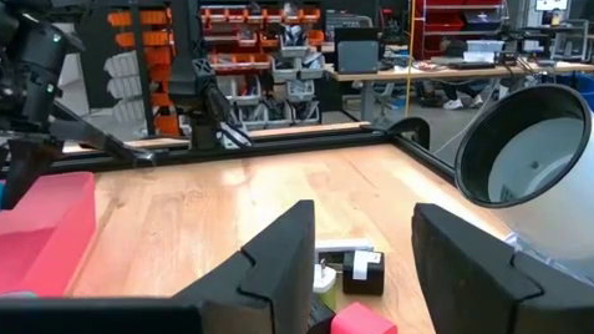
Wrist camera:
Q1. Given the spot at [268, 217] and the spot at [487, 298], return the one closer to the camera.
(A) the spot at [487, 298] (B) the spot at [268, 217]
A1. A

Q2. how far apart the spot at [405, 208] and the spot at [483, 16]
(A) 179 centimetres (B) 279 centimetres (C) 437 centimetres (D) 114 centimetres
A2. C

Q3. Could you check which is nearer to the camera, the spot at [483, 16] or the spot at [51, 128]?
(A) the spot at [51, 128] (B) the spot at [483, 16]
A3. A

